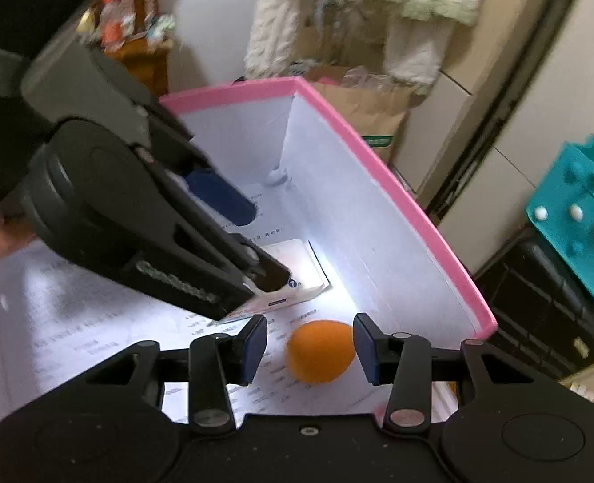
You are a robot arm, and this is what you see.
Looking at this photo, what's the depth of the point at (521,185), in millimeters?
690 millimeters
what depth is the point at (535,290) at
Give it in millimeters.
537 millimeters
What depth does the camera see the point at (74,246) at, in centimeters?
6.6 centimeters
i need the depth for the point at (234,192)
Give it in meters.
0.189 meters
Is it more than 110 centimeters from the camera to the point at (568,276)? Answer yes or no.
No
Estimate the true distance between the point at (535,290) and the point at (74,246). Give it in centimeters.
71.8 centimeters
